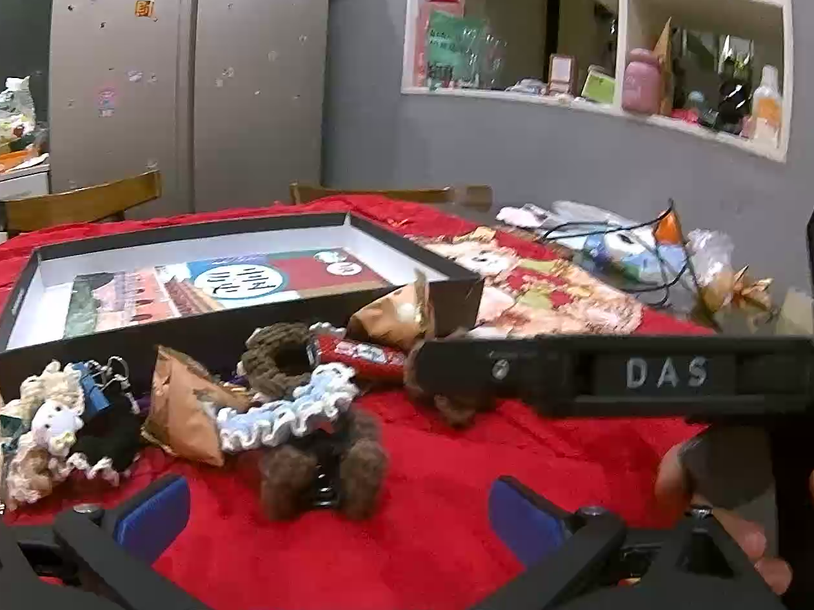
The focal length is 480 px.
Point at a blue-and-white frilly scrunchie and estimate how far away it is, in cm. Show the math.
Pixel: (328, 394)
Edge pixels: (220, 441), (351, 383)
Size in the image = √((351 - 220)² + (441 - 383)²) = 143 px
True size ≈ 5.7 cm
Depth = focal length · true size / size in the image = 480 · 5.7 / 143 = 19.1 cm
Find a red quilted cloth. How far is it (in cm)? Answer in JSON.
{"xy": [429, 552], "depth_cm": 17.0}
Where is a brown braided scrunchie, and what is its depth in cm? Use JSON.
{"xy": [278, 356], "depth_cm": 25.1}
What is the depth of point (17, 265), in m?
0.43
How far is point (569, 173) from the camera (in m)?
0.94
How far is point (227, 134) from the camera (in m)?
1.38
